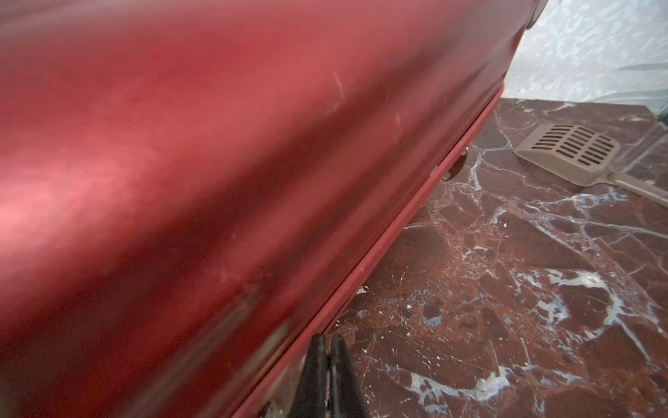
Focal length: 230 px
> Looking at this photo, what's the depth of the spot at 440,345 (cm)?
22.4 centimeters
> distance camera the spot at 335,378
In cm, please.
7.0 centimeters
> Is the spot at 504,302 less than 20 centimeters away from where the picture was taken?
No
> In three-dimensional space, how far apart are the spot at 523,191 and the spot at 504,302 (cm)?
15.7 centimeters
> Depth estimate for the spot at 548,277, please. In cm, please.
25.0 centimeters
